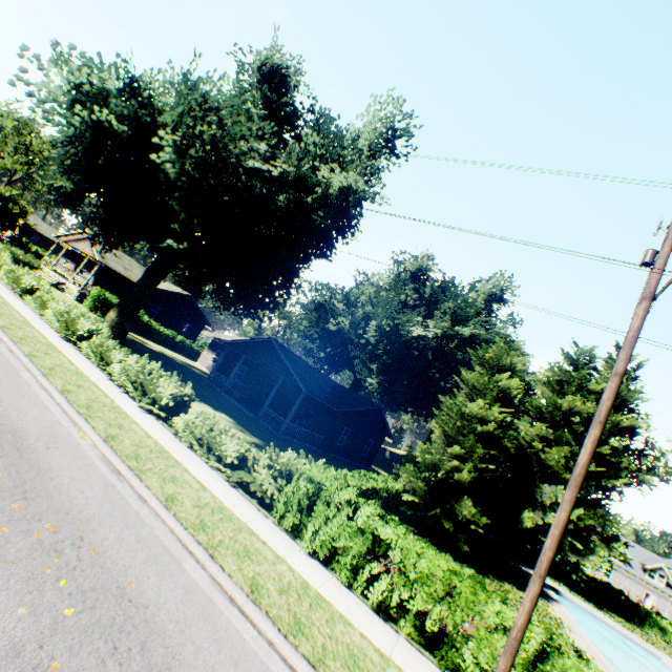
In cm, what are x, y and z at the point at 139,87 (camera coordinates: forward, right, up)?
(1956, -1146, 1446)

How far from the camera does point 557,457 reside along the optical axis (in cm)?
3403

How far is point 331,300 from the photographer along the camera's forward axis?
3931 centimetres

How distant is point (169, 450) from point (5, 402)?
12.8 ft

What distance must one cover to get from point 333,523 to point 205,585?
3674mm

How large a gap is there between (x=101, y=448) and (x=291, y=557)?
5115mm

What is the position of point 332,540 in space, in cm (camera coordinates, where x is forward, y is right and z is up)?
(836, -9, -508)

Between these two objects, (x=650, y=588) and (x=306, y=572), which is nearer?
(x=306, y=572)

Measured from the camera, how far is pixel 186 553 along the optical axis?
238 inches

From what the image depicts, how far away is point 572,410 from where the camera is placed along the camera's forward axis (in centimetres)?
3459

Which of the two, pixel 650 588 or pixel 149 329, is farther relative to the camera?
pixel 650 588

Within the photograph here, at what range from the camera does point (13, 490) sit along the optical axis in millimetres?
5184

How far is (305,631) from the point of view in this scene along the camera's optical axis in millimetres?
5629

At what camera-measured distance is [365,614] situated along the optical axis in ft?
23.6

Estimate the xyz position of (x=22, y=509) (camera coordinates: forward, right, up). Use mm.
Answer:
(4938, -4606, -2554)

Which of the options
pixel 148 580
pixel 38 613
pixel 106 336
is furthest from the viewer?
pixel 106 336

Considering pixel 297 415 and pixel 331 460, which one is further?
pixel 297 415

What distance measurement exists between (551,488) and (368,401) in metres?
19.8

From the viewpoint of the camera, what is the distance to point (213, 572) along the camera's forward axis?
5871 mm

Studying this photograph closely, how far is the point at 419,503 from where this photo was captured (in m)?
17.6

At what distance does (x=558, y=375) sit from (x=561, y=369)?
958mm

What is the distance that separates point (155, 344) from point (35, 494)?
32.5 metres

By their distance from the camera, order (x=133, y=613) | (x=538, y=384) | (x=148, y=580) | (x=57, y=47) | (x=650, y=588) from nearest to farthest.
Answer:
1. (x=133, y=613)
2. (x=148, y=580)
3. (x=57, y=47)
4. (x=538, y=384)
5. (x=650, y=588)
